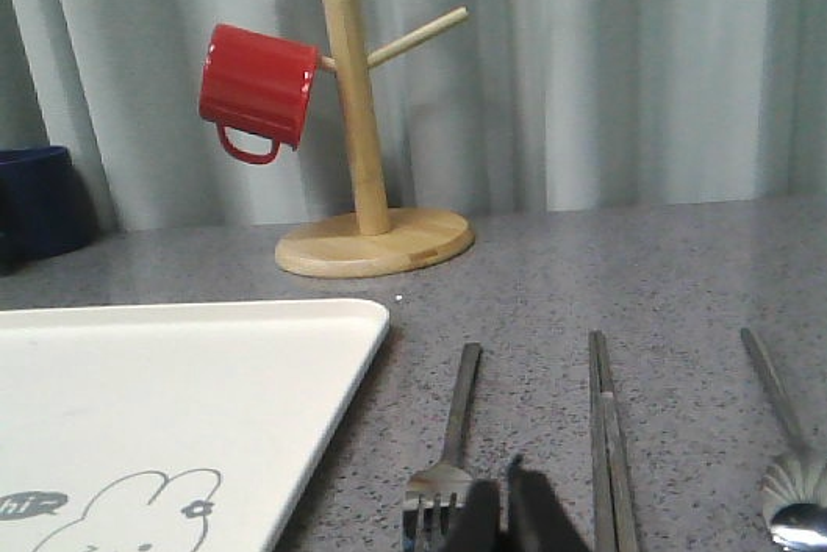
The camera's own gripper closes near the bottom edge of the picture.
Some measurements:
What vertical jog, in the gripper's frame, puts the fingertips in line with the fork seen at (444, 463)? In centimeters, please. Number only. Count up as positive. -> -8.7
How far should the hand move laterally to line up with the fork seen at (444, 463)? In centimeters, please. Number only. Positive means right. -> -2.4
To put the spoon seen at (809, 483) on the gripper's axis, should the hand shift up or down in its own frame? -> down
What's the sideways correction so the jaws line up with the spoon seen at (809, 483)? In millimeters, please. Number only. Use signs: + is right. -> 104
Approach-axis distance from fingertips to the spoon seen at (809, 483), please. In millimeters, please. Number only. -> 133
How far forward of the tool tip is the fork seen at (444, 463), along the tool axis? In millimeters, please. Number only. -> 166
